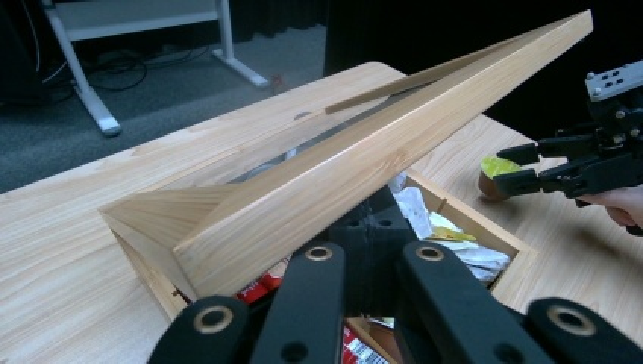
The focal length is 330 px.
<question>the depth at the lid at pixel x=364, y=163 (meters)?</question>
<answer>The depth is 0.09 m.</answer>
<question>quick q: the point at x=69, y=17 under 1 m from the cam?</question>
<answer>No.</answer>
<question>What's the z-distance of the point at x=126, y=135 from the camera (meters)?</question>
<answer>Maybe 1.39 m.</answer>
<question>Is the point at x=141, y=26 farther from the camera than the point at x=260, y=247?</question>
<answer>Yes.</answer>
<question>Does the point at x=161, y=88 lie beyond 3 m of the camera?</question>
<answer>No.</answer>
<question>Which is further off, the point at x=498, y=161 or the point at x=58, y=62?</question>
<answer>The more distant is the point at x=58, y=62.</answer>
